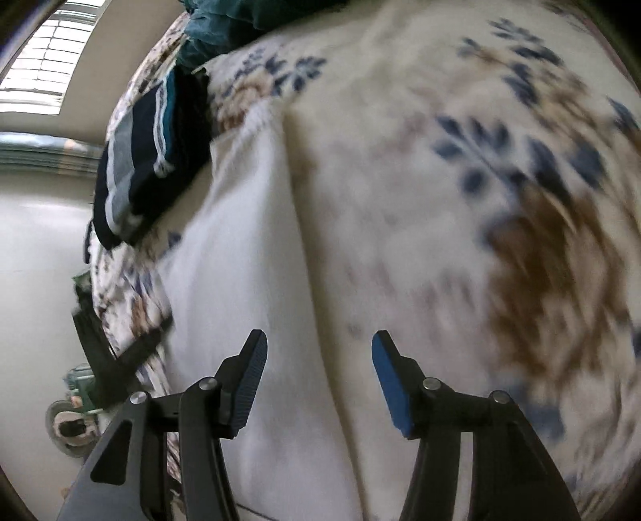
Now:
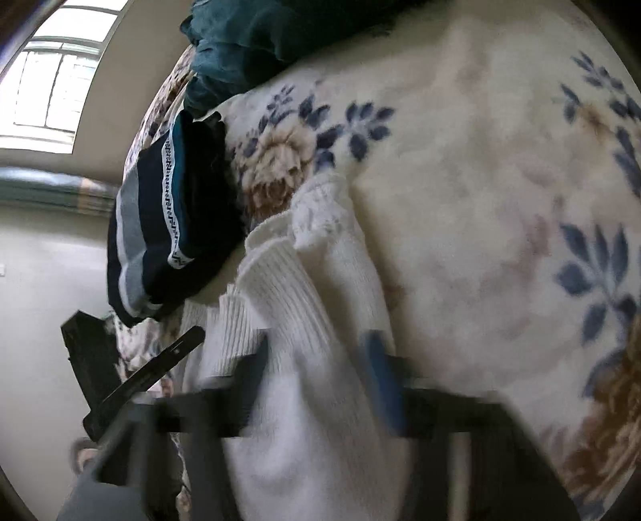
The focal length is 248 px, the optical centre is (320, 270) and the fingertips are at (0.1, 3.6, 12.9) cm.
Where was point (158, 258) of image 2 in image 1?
[144, 172]
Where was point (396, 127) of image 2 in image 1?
[325, 70]
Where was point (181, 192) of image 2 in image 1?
[170, 121]
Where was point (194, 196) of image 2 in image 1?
[181, 121]
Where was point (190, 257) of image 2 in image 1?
[173, 165]
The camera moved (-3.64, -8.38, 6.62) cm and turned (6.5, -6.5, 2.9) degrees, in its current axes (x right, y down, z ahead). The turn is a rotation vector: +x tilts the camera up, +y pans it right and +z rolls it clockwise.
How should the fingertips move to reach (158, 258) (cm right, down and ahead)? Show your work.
Match in image 1: (144, 172)
Lens distortion: too large to triangulate
Depth by eye ≈ 25.1 cm
Right of the camera ≈ -19.6 cm
Down from the camera ≈ -1.5 cm
Offset = (right, down, depth) - fingertips = (-19.6, -1.5, 25.1) - (0.1, 3.6, 12.9) = (-19.7, -5.1, 12.2) cm
Between the fingers? no
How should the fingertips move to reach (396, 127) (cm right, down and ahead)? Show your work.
Match in image 1: (325, 70)
Lens distortion: too large to triangulate
Depth by eye ≈ 15.5 cm
Right of the camera ≈ 5.6 cm
Down from the camera ≈ -10.7 cm
Offset = (right, down, depth) - fingertips = (5.6, -10.7, 15.5) - (0.1, 3.6, 12.9) = (5.5, -14.3, 2.6) cm
Between the fingers? no
